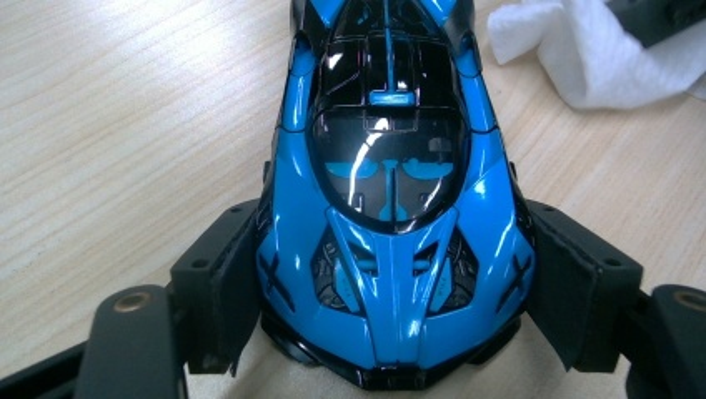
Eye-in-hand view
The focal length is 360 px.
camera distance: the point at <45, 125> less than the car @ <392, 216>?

Nope.

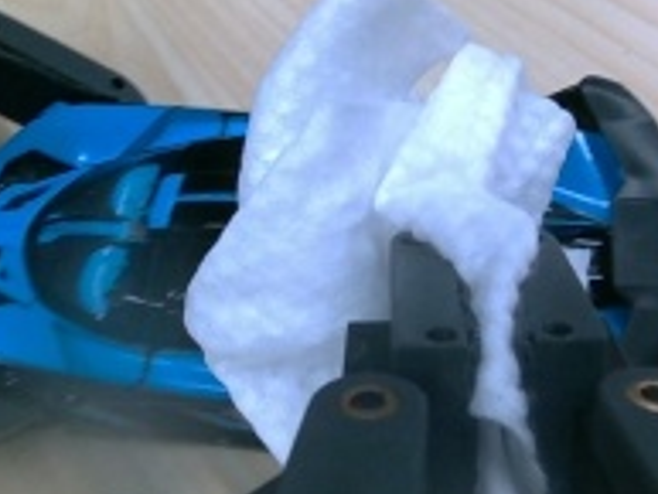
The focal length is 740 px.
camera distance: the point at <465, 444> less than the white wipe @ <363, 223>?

Yep.

